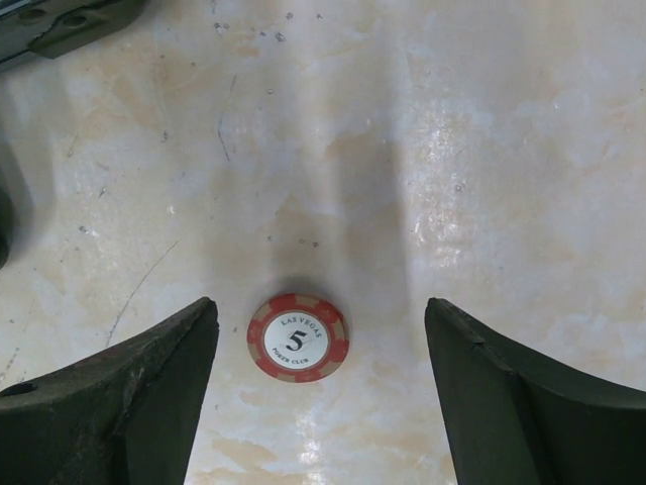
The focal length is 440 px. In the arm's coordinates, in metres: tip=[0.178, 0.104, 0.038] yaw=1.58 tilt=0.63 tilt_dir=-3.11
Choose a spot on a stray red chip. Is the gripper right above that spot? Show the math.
Stray red chip: at (298, 341)
Where the gripper would land: (326, 278)
Gap right in the image ≈ -0.011 m
Gap up in the image ≈ -0.026 m
Image right, in the arm's axes = (cos(yaw), sin(yaw)) = (cos(1.58), sin(1.58)) = (-0.009, 1.000)
Image up, in the arm's axes = (-sin(yaw), cos(yaw)) = (-1.000, -0.009)
Move = gap right × image right + gap up × image up = -0.011 × (-0.009, 1.000) + (-0.026) × (-1.000, -0.009) = (0.026, -0.011) m
Target = tip + move = (0.178, 0.104) + (0.026, -0.011) = (0.204, 0.093) m
Distance to move = √(0.026² + (-0.011)²) = 0.028 m
Lined up (within 0.02 m)? 0.028 ≥ 0.02, so no
